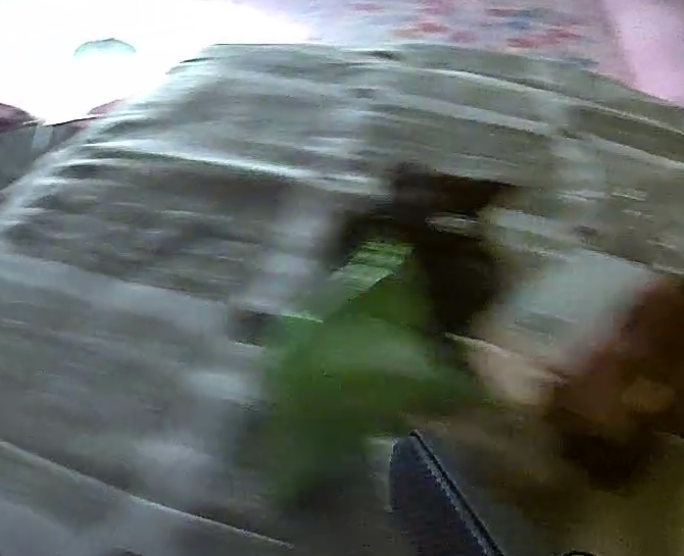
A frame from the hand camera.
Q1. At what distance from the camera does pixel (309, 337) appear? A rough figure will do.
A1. Around 0.17 meters.

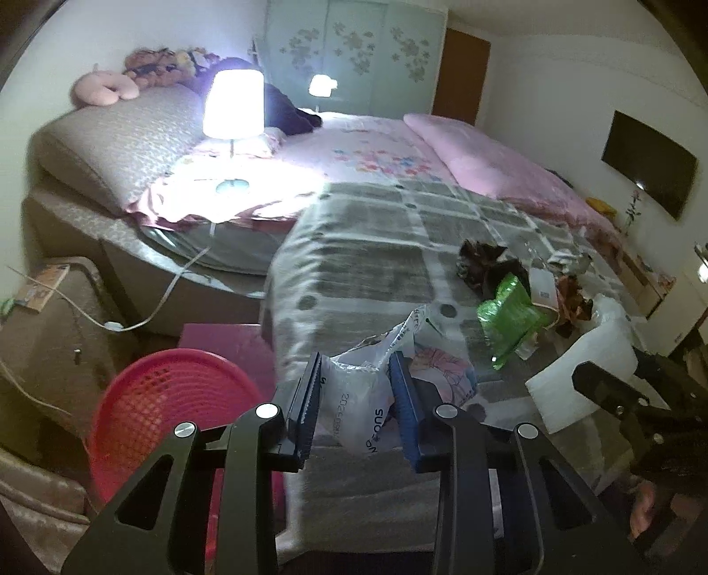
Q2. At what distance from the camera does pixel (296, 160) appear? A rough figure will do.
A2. Around 0.91 meters.

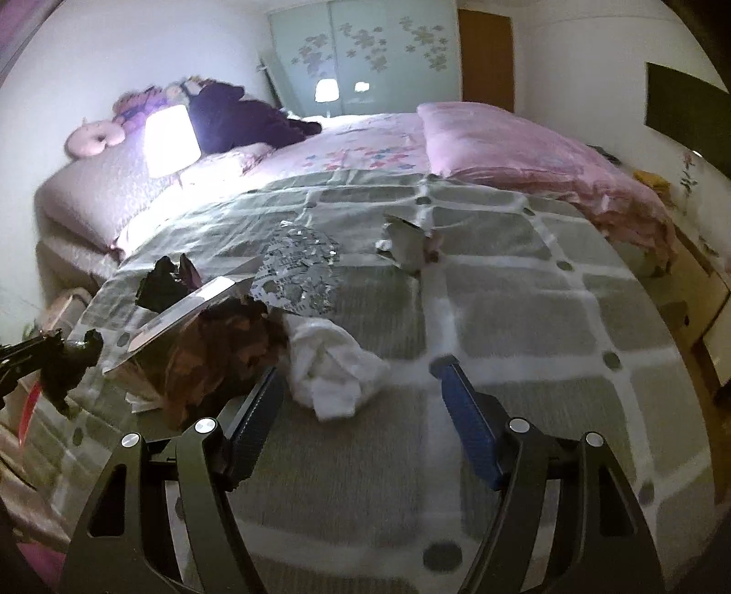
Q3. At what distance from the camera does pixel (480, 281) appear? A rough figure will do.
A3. Around 0.19 meters.

